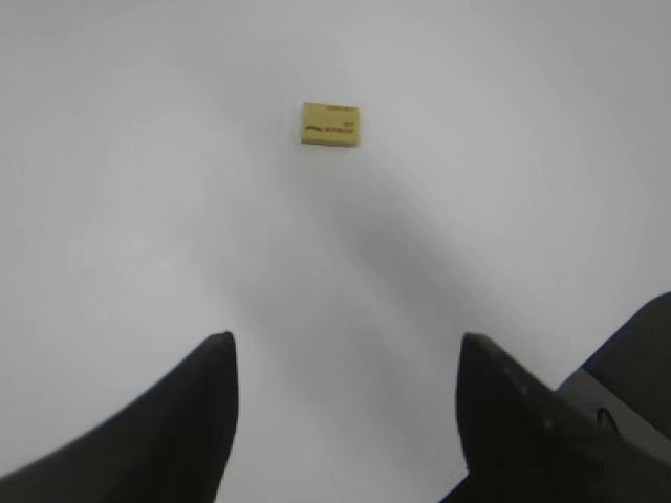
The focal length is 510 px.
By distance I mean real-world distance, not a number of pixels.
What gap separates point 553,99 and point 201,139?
20.9 centimetres

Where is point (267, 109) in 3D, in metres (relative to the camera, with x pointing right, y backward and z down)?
(-0.039, -0.297, -0.071)

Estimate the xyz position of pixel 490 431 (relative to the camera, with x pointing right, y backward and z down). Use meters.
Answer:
(0.029, -0.099, 0.038)

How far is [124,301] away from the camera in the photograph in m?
0.284

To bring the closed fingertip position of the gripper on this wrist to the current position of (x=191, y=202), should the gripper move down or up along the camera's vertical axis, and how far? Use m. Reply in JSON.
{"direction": "up", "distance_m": 0.052}

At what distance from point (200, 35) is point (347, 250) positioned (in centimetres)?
15.0

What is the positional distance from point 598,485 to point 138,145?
279 millimetres

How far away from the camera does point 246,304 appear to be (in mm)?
289

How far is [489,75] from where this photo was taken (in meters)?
0.310

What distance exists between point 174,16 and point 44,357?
0.202 metres

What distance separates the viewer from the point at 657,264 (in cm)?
31.0

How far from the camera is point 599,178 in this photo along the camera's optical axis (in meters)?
0.310

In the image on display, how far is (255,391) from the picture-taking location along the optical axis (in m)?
0.287

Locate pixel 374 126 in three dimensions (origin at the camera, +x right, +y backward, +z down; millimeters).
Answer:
(23, -302, -63)

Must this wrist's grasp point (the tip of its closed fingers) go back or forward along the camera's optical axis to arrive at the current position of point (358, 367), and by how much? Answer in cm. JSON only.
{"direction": "forward", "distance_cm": 17.3}

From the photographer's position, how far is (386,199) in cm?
29.9

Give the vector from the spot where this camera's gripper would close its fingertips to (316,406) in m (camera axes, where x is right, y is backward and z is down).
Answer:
(-0.013, -0.170, 0.061)

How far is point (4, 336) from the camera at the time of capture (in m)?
0.278

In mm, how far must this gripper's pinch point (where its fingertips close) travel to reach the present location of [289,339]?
174

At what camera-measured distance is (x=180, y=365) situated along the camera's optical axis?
0.332ft

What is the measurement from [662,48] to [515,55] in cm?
9.3

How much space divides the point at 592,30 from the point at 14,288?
0.365 metres
